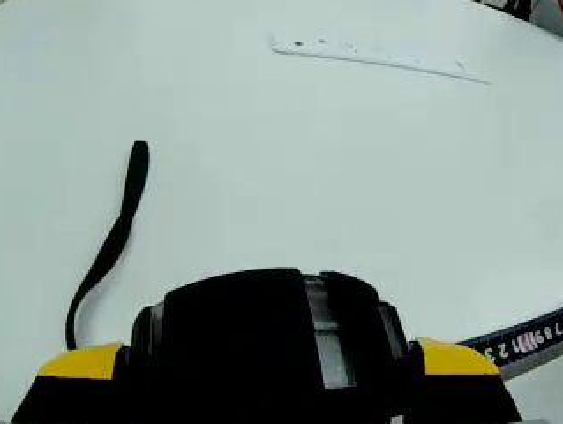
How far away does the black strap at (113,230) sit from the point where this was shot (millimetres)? 196
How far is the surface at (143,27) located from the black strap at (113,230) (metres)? 0.324
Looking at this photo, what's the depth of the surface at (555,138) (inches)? 14.9
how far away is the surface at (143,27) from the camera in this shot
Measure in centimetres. 40.1
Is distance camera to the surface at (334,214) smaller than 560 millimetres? yes
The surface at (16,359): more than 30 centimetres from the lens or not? no
